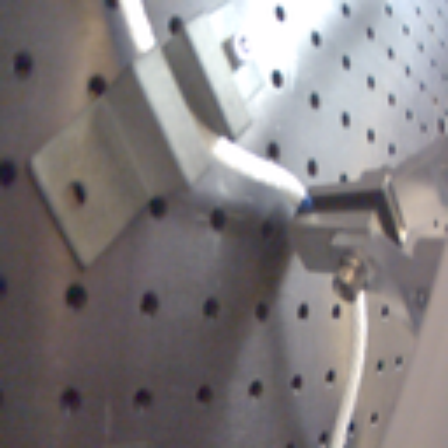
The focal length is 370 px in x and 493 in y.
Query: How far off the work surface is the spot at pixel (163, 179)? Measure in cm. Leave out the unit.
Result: 1.7
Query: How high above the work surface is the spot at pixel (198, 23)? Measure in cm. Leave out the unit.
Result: 2.8
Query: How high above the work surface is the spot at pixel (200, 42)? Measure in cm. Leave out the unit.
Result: 2.8
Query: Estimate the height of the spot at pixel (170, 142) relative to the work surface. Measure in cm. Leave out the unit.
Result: 2.8
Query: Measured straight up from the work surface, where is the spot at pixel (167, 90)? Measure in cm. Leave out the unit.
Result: 2.8
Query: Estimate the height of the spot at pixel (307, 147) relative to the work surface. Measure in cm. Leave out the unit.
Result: 0.0
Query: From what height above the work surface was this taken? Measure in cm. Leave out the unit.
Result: 11.2
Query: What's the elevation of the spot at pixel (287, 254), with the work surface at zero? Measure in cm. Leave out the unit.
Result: 0.0
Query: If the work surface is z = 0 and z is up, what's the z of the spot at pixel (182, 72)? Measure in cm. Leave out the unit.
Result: 1.6
